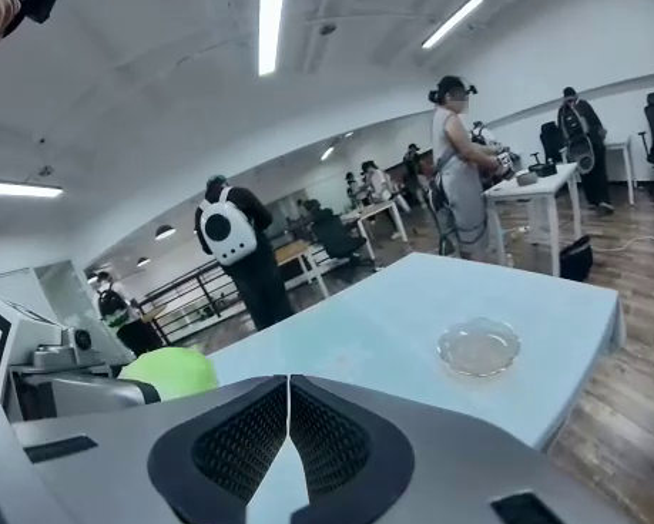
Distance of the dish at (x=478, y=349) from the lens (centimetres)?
Roughly 36.3 cm.

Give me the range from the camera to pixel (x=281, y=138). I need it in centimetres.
That's 293.8 cm.

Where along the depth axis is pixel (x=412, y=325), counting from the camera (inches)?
I'd estimate 21.2 in.

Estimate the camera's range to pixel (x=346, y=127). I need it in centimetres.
Roughly 327.4 cm from the viewpoint.

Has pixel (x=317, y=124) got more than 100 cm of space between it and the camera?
yes

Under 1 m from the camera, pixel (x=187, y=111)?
no

